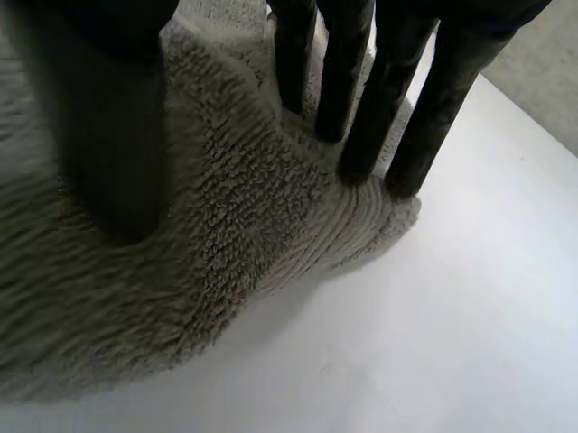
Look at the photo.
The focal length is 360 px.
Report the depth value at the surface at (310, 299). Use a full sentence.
The surface at (310, 299) has a depth from the camera of 14.9 centimeters.

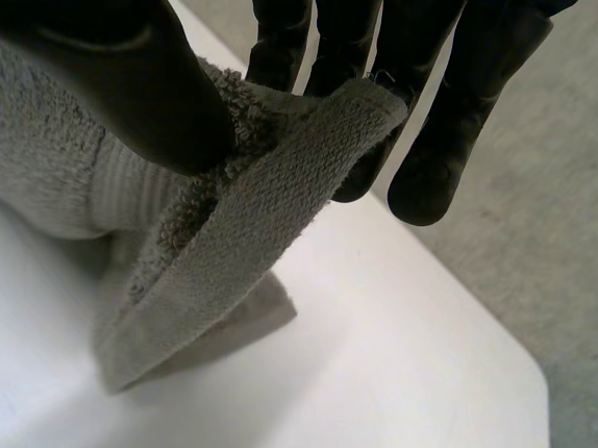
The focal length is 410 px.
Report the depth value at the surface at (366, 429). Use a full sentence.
The surface at (366, 429) has a depth from the camera of 32.9 centimeters.

